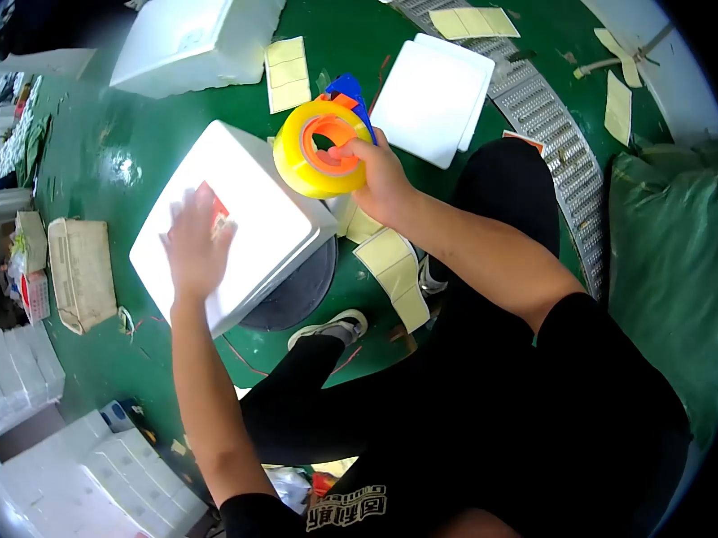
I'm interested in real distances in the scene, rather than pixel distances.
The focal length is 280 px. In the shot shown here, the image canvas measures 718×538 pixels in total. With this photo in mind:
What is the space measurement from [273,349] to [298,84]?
3.068 feet

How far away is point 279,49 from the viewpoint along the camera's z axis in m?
0.72

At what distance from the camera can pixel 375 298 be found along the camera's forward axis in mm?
835

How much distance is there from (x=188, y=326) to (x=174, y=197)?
224mm

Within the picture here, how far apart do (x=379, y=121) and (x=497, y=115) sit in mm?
373

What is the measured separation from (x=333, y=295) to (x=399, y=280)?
21.5 centimetres

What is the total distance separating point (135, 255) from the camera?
0.41 metres

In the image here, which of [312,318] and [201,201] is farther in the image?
[312,318]

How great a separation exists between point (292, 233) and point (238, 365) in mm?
861

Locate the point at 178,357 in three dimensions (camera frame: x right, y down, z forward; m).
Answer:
(-0.241, 0.121, 0.300)

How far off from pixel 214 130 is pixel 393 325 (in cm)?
70.4

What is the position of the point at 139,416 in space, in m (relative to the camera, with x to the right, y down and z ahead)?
(-1.646, 1.161, 1.381)

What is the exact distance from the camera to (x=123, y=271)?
1.03 metres

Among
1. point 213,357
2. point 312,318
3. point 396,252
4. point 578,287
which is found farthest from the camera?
point 312,318

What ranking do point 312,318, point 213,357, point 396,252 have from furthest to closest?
point 312,318, point 396,252, point 213,357

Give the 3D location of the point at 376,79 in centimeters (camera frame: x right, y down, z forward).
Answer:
(6.9, -57.9, 70.3)

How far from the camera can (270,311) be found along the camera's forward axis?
592mm

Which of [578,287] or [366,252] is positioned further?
[366,252]

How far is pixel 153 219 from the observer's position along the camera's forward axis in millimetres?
395

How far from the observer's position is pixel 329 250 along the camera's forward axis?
0.56m

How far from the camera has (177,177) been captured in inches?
14.75

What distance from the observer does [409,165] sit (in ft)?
2.38
